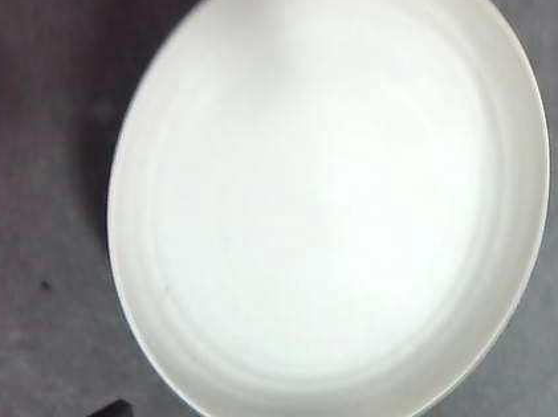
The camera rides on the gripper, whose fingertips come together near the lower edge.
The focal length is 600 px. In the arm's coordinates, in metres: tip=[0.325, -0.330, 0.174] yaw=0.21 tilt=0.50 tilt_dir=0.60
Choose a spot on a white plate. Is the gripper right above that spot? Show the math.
White plate: pixel (329, 185)
Going straight down, the gripper lands at: (206, 288)
Gap right in the picture ≈ 0.055 m
Gap up in the picture ≈ 0.041 m
Picture right, in the arm's axes = (cos(yaw), sin(yaw)) = (cos(0.21), sin(0.21)) = (0.978, 0.208)
Picture up, in the arm's axes = (-sin(yaw), cos(yaw)) = (-0.208, 0.978)
Move = gap right × picture right + gap up × picture up = 0.055 × (0.978, 0.208) + 0.041 × (-0.208, 0.978) = (0.045, 0.052) m
New position = tip + move = (0.325, -0.330) + (0.045, 0.052) = (0.370, -0.278) m
Distance to move = √(0.045² + 0.052²) = 0.069 m
Lined up (within 0.02 m)? 0.069 ≥ 0.02, so no
